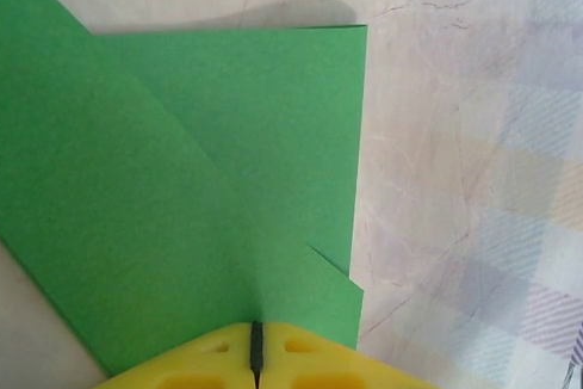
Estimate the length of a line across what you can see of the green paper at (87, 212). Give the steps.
Actual size ≈ 2.8 cm
Opposite edges: (30, 273), (175, 122)
Apparent size = √((175 − 30)² + (273 − 122)²) = 209 px
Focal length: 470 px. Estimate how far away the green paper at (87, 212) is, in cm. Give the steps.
Distance = focal length × actual size / apparent size = 470 × 2.8 / 209 = 6.3 cm
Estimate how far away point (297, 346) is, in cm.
7.9
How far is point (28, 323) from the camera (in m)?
0.060
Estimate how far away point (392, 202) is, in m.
0.126
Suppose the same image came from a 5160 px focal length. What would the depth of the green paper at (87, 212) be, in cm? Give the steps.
Distance = focal length × actual size / apparent size = 5160 × 2.8 / 209 = 69.1 cm
